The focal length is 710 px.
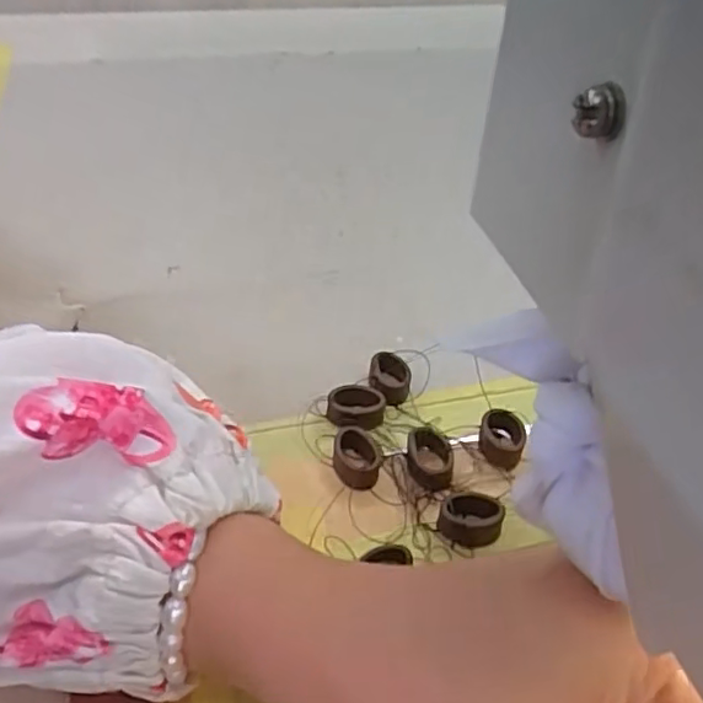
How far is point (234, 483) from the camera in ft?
0.546

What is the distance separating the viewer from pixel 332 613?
6.03 inches

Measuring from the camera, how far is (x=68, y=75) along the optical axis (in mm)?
492

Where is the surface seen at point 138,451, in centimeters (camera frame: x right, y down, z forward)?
(-4.8, 2.3, 15.9)

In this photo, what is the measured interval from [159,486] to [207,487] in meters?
0.010

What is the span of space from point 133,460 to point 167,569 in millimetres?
25

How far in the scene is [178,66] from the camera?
522mm

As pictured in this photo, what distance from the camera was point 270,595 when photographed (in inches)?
6.06

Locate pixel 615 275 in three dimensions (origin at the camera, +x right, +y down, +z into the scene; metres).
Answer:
(0.115, -0.033, 0.309)

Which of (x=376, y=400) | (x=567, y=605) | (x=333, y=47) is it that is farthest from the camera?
(x=333, y=47)

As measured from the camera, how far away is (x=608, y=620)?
14.7 centimetres

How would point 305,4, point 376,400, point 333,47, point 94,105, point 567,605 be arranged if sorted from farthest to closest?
point 305,4, point 333,47, point 94,105, point 376,400, point 567,605

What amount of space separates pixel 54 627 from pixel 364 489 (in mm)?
109

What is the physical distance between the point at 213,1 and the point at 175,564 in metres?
0.588

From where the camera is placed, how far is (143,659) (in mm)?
159

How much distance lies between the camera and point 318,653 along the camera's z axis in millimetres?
147

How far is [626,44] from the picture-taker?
7.65 inches

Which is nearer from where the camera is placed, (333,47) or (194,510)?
(194,510)

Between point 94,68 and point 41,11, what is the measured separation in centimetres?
16.5

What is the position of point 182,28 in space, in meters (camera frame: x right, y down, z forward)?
(-0.139, -0.265, 0.581)

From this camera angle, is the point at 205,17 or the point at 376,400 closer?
the point at 376,400

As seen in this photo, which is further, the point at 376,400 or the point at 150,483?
the point at 376,400

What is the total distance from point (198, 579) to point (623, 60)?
0.587ft
